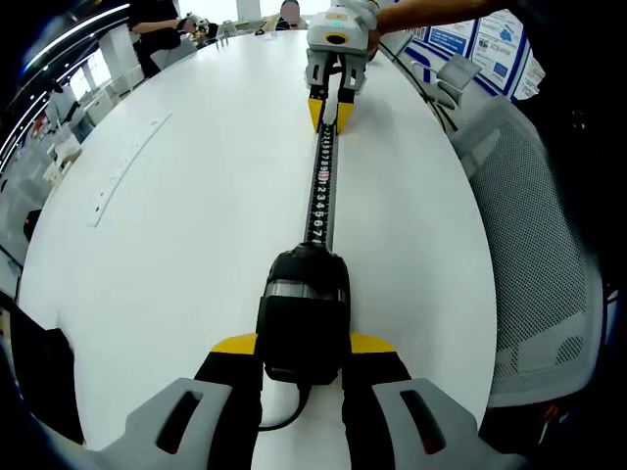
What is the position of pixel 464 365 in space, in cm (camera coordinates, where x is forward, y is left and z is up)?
(14.7, -17.4, -14.1)

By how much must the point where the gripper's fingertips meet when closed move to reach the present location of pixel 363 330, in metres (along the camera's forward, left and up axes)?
(0.055, -0.047, -0.025)

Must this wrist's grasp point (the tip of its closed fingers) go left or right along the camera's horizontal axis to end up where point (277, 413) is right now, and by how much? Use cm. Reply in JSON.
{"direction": "left", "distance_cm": 3.0}

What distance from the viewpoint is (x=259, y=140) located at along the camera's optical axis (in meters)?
0.278

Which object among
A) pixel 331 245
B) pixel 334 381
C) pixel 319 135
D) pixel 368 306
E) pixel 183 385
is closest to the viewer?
pixel 183 385

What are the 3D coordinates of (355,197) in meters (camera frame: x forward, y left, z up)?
(0.232, -0.054, 0.048)

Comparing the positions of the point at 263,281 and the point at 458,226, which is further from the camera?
the point at 458,226

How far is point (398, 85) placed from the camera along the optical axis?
41.4 cm

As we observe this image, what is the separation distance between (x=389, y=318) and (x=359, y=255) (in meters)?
0.070

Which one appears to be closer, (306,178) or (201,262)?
(201,262)

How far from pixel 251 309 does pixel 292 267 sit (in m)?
0.100

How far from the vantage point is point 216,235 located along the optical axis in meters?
0.208

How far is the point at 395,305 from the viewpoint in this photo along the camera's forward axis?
180 millimetres

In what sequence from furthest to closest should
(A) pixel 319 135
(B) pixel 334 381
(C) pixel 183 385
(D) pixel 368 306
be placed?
(A) pixel 319 135 → (D) pixel 368 306 → (B) pixel 334 381 → (C) pixel 183 385

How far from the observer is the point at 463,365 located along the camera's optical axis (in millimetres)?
147

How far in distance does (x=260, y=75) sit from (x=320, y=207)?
1.571 ft

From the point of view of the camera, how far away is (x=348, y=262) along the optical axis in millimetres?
199

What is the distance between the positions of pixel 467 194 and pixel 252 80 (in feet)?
1.780

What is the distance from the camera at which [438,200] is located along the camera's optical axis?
0.774ft

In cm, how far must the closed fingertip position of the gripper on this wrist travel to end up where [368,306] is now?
8.4

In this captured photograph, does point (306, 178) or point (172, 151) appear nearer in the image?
point (306, 178)

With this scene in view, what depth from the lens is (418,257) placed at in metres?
0.202

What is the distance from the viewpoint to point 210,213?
0.221 meters

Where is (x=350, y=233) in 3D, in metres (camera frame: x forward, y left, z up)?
(0.212, -0.044, 0.005)

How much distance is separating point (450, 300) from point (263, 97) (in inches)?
18.50

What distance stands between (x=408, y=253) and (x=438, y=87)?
2.212 meters

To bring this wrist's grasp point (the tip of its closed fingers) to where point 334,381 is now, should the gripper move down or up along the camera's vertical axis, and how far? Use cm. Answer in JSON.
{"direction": "down", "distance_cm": 6.6}
